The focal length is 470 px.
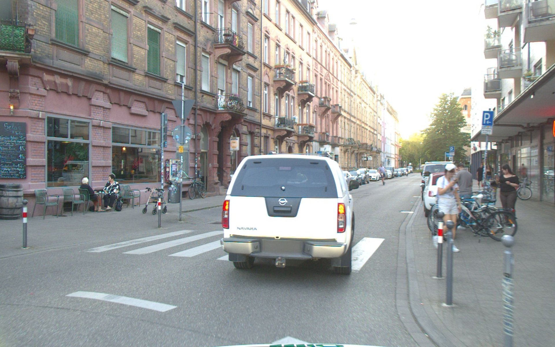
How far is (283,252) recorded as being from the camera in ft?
20.2

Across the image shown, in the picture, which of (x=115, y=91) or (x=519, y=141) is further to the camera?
(x=519, y=141)

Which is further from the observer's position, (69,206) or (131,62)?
(131,62)

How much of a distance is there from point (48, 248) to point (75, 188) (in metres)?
6.94

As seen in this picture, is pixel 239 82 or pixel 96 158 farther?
pixel 239 82

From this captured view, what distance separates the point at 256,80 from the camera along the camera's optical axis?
32.2 meters

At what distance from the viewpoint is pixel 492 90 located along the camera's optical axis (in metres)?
31.7

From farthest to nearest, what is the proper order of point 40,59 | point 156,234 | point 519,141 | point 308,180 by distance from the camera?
point 519,141
point 40,59
point 156,234
point 308,180

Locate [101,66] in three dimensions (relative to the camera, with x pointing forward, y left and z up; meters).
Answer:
(17.07, 6.62, 3.63)

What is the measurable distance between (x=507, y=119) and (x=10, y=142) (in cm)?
2009

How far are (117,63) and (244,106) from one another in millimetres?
12937

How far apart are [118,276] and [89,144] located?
1102 cm

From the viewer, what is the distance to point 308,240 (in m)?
6.15

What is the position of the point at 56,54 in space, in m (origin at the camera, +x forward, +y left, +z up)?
(14.94, 7.22, 3.56)

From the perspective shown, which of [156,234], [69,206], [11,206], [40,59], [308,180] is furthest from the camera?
[69,206]

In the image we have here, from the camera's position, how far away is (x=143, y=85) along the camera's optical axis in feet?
64.7

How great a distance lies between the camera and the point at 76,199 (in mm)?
15571

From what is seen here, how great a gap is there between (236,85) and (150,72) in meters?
9.19

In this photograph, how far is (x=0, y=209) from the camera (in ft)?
43.4

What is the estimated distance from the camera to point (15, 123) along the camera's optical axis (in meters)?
13.9

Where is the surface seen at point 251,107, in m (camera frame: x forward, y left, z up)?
(31.21, 2.03, 4.02)

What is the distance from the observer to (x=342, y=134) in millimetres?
61935

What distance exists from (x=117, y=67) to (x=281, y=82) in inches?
740
